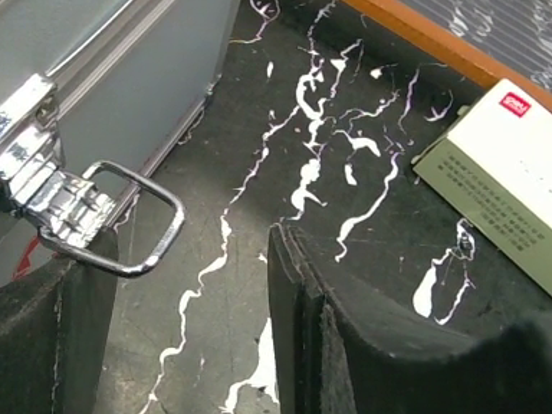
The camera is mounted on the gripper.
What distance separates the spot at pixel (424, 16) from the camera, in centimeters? 32.2 centimeters
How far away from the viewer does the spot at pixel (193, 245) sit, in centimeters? 23.9 centimeters
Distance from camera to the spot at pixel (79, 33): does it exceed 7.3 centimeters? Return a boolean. true
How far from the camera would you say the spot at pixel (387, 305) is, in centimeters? 9.3 centimeters
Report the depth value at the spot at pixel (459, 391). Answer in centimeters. 4.8 centimeters
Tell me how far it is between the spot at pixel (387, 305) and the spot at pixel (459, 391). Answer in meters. 0.046 meters
